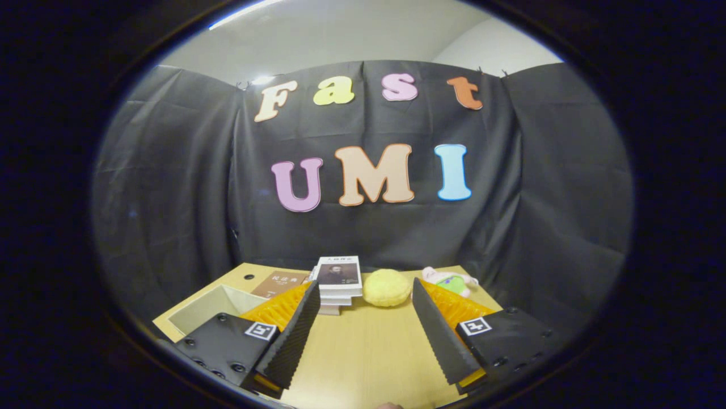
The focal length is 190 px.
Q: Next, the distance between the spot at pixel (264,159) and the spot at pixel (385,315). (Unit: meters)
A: ~1.091 m
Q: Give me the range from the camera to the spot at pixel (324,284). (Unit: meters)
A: ~0.545 m
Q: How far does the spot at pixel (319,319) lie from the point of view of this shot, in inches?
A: ~19.1 in
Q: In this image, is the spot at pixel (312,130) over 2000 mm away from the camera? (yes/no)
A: No
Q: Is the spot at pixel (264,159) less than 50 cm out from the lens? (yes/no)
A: No
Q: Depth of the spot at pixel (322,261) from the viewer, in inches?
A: ~28.8 in
